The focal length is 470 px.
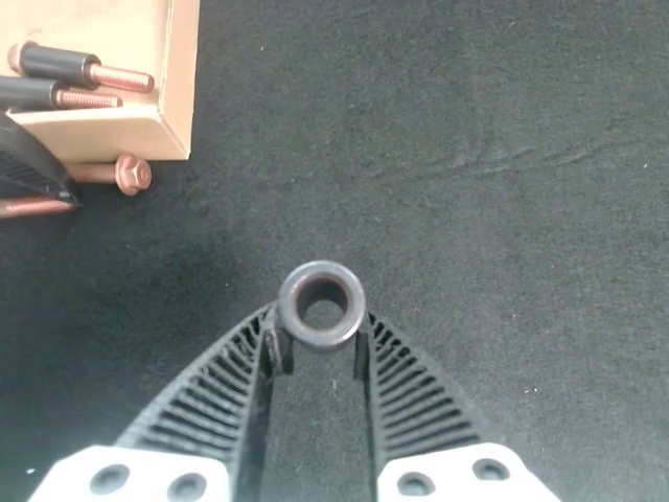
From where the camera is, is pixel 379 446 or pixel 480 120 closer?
pixel 379 446

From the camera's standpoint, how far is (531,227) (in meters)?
0.234

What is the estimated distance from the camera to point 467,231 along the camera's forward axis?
234mm

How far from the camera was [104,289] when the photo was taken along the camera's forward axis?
0.231 metres

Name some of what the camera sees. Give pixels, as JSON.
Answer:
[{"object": "upright sleeve", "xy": [323, 305]}]

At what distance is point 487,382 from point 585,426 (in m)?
0.045

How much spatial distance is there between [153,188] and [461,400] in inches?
8.04

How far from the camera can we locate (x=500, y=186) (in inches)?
9.44

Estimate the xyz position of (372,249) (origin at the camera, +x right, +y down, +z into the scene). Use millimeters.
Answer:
(13, -1, 233)

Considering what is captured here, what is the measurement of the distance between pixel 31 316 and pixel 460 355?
20.6 cm

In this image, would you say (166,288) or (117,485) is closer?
(117,485)

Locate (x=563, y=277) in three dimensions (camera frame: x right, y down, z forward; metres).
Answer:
(0.104, 0.013, 0.226)

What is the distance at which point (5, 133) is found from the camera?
0.196 metres

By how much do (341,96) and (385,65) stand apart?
0.031m

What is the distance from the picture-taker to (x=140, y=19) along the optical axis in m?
0.272

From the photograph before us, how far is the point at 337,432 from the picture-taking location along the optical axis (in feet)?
0.691

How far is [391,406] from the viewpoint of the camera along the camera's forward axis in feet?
0.307

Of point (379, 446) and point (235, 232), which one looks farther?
point (235, 232)
